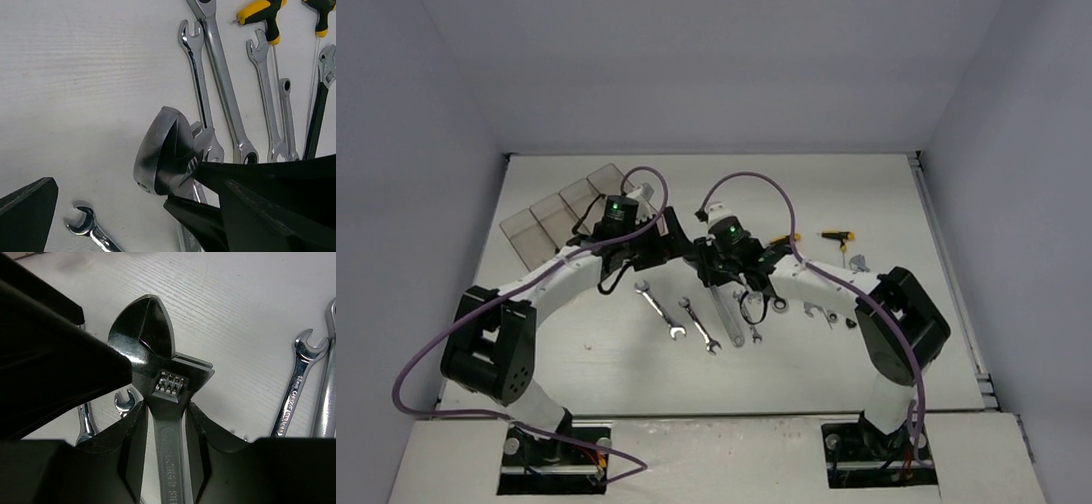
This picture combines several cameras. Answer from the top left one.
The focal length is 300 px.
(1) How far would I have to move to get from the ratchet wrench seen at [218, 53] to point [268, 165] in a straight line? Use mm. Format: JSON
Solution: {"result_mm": 160}
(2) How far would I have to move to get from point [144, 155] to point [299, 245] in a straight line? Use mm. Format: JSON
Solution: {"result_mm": 86}
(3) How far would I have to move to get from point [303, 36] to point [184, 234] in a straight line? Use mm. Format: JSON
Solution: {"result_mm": 300}
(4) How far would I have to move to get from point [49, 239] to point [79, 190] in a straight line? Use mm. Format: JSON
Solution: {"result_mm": 43}
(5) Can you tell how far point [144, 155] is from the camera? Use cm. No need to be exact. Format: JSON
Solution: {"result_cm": 15}
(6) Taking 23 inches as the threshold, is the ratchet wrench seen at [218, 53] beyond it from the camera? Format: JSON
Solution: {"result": false}
